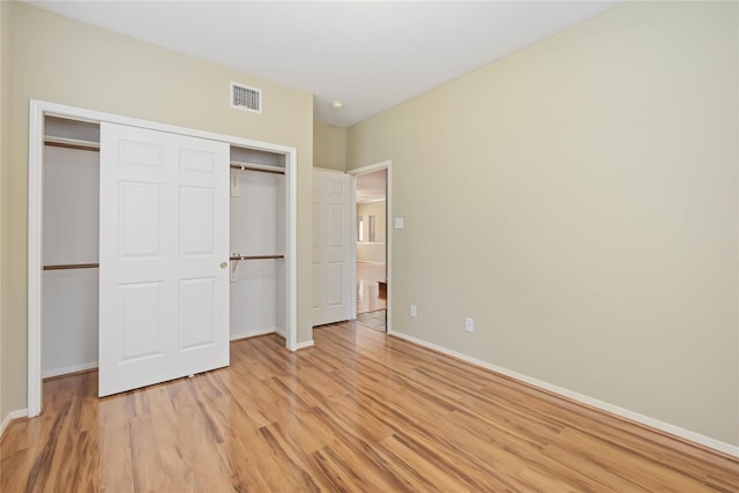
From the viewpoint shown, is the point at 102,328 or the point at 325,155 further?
the point at 325,155

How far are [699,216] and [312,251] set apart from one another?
129 inches

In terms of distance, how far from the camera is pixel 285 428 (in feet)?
6.70

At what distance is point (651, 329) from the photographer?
207 centimetres

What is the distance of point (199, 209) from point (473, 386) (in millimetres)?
2784

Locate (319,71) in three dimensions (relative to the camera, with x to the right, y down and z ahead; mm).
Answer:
(-476, -1662, 3053)

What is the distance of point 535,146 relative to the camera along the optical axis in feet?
8.66

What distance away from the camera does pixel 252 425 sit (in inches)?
81.8

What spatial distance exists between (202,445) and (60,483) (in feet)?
2.04

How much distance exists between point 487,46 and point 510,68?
11.6 inches

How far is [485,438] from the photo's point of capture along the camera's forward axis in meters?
1.97

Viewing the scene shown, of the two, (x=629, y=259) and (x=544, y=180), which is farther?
(x=544, y=180)

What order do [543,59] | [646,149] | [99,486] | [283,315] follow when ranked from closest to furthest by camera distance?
[99,486]
[646,149]
[543,59]
[283,315]

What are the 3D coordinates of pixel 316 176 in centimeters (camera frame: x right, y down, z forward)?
(-69, -92, 422)

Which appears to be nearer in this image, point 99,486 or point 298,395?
point 99,486

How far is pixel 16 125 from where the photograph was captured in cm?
210

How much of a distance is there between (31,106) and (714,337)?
4507mm

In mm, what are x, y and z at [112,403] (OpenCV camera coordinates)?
(-1860, 1137, 2334)

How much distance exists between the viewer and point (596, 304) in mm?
2312

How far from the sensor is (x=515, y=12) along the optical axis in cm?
224

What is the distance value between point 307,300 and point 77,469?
7.02 ft

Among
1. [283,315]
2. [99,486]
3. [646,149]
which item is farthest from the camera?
[283,315]

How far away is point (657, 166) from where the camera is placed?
79.9 inches
